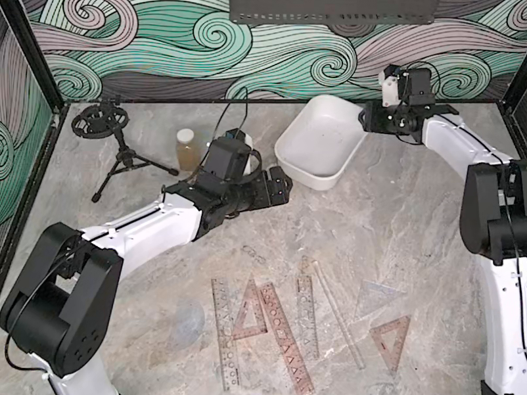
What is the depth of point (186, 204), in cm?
65.0
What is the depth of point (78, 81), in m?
1.243
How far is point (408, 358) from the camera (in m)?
0.832
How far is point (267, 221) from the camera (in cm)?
101.4
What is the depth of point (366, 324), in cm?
87.3
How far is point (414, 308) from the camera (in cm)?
88.7
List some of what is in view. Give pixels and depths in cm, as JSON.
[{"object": "blue clear protractor", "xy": [189, 318], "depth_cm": 88.3}]
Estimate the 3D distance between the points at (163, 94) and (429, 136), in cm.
70.9
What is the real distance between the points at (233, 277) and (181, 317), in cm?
12.1
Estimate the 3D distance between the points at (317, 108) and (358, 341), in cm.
53.8
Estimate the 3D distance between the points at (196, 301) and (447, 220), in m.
0.549
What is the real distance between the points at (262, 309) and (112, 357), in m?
0.275
